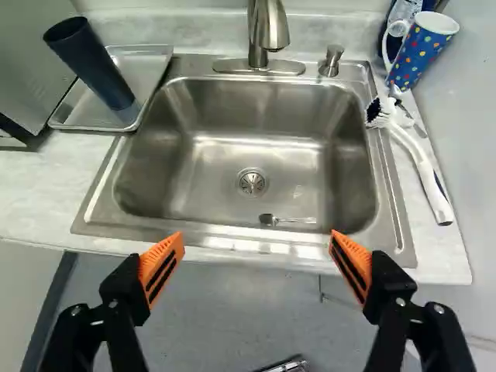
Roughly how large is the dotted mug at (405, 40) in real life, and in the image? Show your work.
Real size ≈ 12.4 cm
Edge pixels: (388, 26), (432, 62)
Size in pixels = √((432 − 388)² + (62 − 26)²) = 57 px
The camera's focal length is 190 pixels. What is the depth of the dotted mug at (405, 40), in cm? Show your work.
Distance from the camera = focal length × real size / size in pixels = 190 × 12.4 / 57 = 41.3 cm
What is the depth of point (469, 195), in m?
0.312
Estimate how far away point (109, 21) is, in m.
0.506
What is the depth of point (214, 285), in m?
1.095
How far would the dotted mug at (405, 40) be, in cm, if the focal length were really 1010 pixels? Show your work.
Distance from the camera = focal length × real size / size in pixels = 1010 × 12.4 / 57 = 219.7 cm
